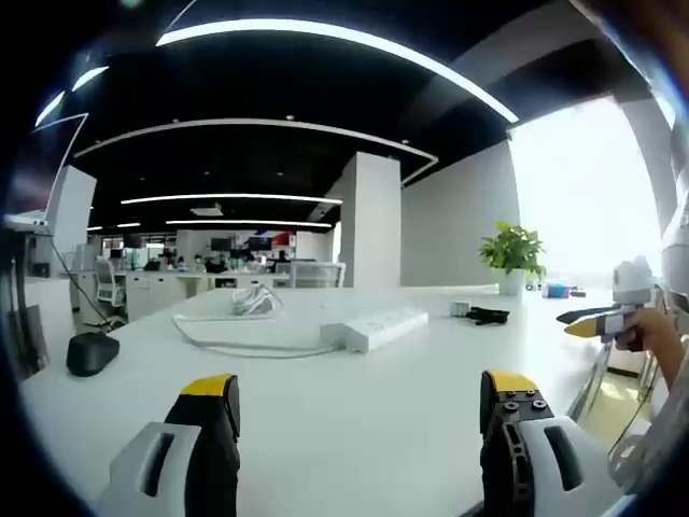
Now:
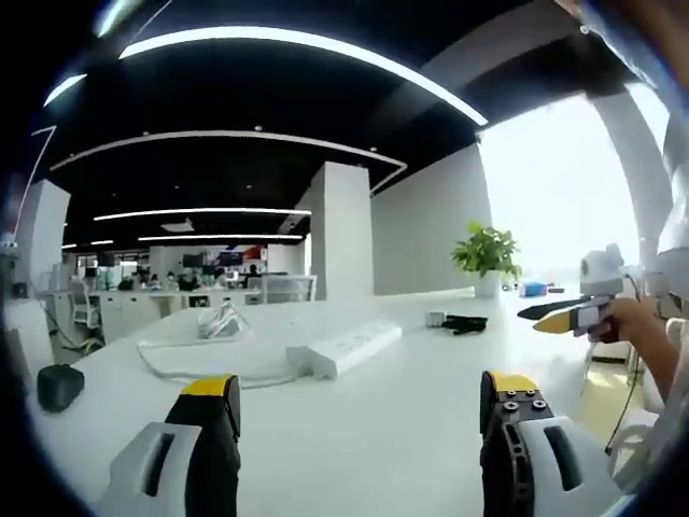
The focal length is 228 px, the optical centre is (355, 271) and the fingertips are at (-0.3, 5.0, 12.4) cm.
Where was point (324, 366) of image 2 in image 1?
[356, 342]
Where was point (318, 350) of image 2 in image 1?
[352, 326]
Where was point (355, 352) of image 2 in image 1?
[385, 332]
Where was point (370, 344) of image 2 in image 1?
[398, 326]
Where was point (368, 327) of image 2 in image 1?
[396, 311]
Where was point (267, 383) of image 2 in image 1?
[303, 354]
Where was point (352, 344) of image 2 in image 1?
[382, 323]
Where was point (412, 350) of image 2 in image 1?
[436, 337]
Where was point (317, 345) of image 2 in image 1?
[351, 322]
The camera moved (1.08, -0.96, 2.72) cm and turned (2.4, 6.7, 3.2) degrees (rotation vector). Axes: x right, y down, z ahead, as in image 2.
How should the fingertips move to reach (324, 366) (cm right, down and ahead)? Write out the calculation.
Match in image 1: (356, 342)
Lens distortion: too large to triangulate
Depth by eye ≈ 25.8 cm
Right of the camera ≈ -3.7 cm
Down from the camera ≈ 11.5 cm
Offset = (right, down, depth) − fingertips = (-3.7, 11.5, 25.8) − (-0.3, 5.0, 12.4) = (-3.4, 6.5, 13.4) cm
Would closing now pinch that exact spot? no
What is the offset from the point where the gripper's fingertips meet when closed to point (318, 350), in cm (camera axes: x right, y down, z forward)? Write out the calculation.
Match in image 1: (352, 326)
Lens distortion: too large to triangulate
Depth by eye ≈ 27.0 cm
Right of the camera ≈ -4.6 cm
Down from the camera ≈ 9.8 cm
Offset = (right, down, depth) − fingertips = (-4.6, 9.8, 27.0) − (-0.3, 5.0, 12.4) = (-4.3, 4.8, 14.6) cm
Would closing now pinch that exact spot? no
